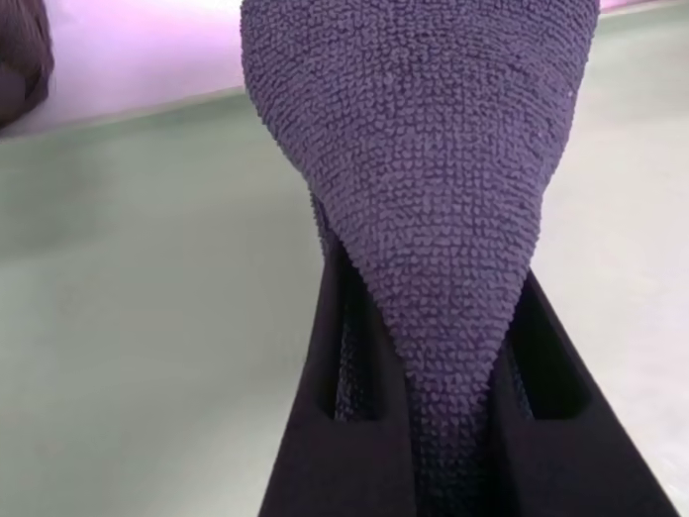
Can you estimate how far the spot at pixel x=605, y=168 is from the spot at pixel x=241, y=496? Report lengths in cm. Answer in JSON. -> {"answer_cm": 17.7}
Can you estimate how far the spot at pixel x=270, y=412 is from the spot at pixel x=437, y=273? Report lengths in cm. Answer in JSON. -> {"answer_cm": 14.8}
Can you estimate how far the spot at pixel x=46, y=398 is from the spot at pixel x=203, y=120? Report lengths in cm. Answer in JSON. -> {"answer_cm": 11.4}
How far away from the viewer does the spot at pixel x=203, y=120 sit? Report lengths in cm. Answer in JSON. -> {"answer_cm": 23.9}
